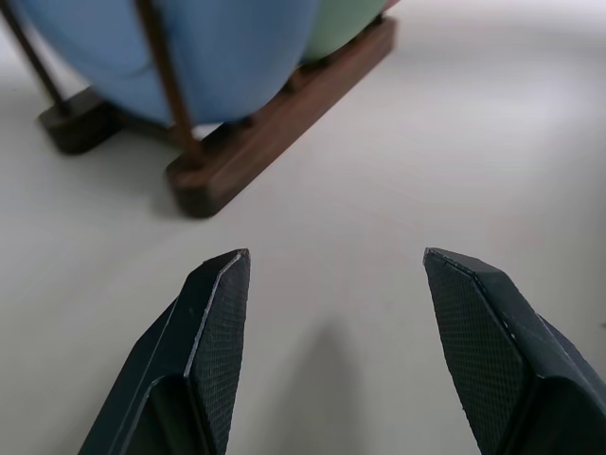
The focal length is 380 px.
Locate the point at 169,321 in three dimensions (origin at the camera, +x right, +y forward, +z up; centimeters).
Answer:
(-2.4, 6.7, -1.7)

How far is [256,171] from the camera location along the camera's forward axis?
0.201 metres

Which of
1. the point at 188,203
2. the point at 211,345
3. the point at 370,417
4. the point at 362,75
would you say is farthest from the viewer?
the point at 362,75

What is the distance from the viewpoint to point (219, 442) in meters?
0.068

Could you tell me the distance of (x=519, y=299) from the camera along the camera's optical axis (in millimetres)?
69

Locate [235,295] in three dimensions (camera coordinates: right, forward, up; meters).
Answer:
(-0.016, 0.088, -0.016)

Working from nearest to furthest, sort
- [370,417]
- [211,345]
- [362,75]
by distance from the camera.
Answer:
[211,345] < [370,417] < [362,75]

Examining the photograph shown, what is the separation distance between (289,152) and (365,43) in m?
0.101

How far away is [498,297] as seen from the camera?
70mm

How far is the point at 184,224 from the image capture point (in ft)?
0.614

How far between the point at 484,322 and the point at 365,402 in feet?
0.206

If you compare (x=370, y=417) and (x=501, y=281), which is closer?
(x=501, y=281)

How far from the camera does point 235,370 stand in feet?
0.269

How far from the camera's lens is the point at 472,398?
0.250ft

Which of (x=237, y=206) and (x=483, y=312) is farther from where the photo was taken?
(x=237, y=206)

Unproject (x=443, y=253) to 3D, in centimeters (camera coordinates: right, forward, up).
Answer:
(3.6, 9.5, -0.6)

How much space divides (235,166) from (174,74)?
0.056m

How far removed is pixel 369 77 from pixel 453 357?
0.237 m

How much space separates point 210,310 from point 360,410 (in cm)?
7.2

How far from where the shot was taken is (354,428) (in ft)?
0.370

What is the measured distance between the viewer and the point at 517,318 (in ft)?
0.213

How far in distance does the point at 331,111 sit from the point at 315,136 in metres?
0.029

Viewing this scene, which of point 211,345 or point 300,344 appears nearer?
point 211,345
